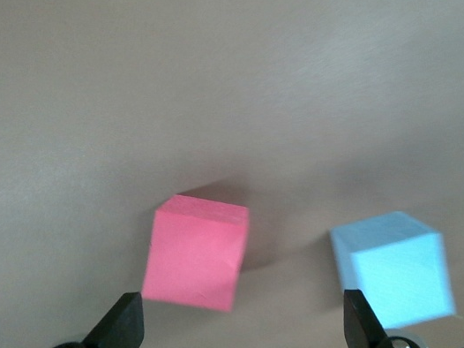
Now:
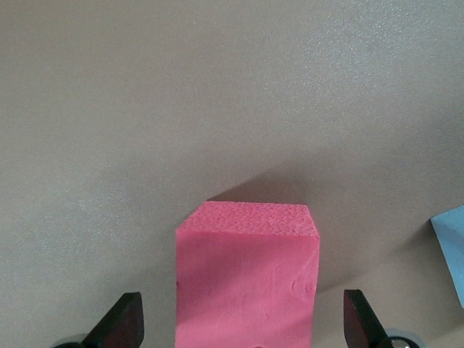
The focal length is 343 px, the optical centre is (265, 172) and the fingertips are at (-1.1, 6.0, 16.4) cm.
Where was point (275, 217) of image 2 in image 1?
[223, 212]
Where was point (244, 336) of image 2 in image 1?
[190, 286]
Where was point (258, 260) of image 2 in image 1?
[206, 238]
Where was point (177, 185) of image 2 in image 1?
[156, 180]
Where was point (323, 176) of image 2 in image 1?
[261, 188]
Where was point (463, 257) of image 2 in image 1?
[343, 256]
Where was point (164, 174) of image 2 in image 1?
[148, 171]
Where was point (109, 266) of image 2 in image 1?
[95, 232]
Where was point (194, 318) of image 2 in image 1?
[159, 270]
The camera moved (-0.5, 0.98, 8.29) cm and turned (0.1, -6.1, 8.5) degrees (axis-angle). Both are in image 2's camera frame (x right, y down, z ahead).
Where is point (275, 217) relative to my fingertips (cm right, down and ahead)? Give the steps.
In image 1: (223, 212)
Lens distortion: small
Without the rotation = (223, 212) rotated by (-0.1, 6.1, -8.5) degrees = (266, 215)
Disparity in x = 266 − 275 = -9 px, too small to triangulate
Depth by eye ≈ 16.6 cm
Right of the camera = (x − centre x) × depth / focal length = (275 − 265) × 16.6 / 343 = 0.5 cm
Down from the camera = (y − centre y) × depth / focal length = (217 − 172) × 16.6 / 343 = 2.2 cm
From the fingertips = (right, down, depth) − fingertips = (0.5, 2.2, 16.6) − (-1.1, 6.0, 16.4) = (1.6, -3.8, 0.2) cm
Would the fingertips close on that exact spot? no
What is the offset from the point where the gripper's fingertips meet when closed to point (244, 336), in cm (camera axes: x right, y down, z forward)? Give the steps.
In image 1: (190, 286)
Lens distortion: small
Without the rotation = (190, 286) rotated by (-0.1, 6.1, -8.5) degrees = (245, 292)
Disparity in y = 292 − 336 = -44 px
Pixels from centre = 292 − 172 = 120 px
Depth = (focal length × move down − pixels from centre × move ahead) / disparity = (343 × 0.98 − 120 × 8.29) / (-44) = (336.14 − 994.8) / (-44) = -658.66 / (-44) = 15.0 cm
Right of the camera = (x − centre x) × depth / focal length = (244 − 265) × 15.0 / 343 = -0.9 cm
Down from the camera = (y − centre y) × depth / focal length = (336 − 172) × 15.0 / 343 = 7.2 cm
From the fingertips = (right, down, depth) − fingertips = (-0.9, 7.2, 15.0) − (-1.1, 6.0, 16.4) = (0.2, 1.2, -1.4) cm
Would the fingertips close on that exact spot? maybe
